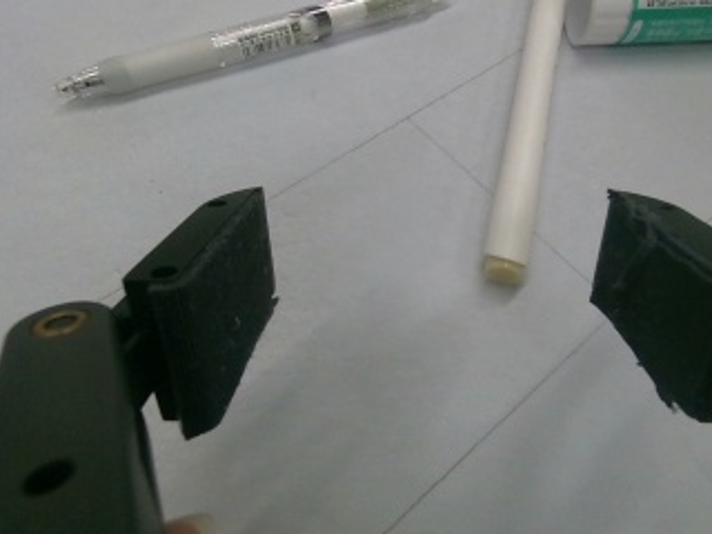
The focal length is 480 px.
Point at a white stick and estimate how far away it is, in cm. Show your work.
Pixel: (521, 143)
Endpoints: (505, 138), (544, 145)
Span in the image = √((544 - 505)² + (145 - 138)²) = 40 px
Actual span ≈ 1.3 cm
Depth = focal length · actual span / span in the image = 480 · 1.3 / 40 = 15.6 cm
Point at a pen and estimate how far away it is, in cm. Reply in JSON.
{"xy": [254, 41], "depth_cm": 17.3}
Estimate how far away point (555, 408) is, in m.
0.122
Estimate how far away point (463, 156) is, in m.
0.160
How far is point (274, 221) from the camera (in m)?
0.146
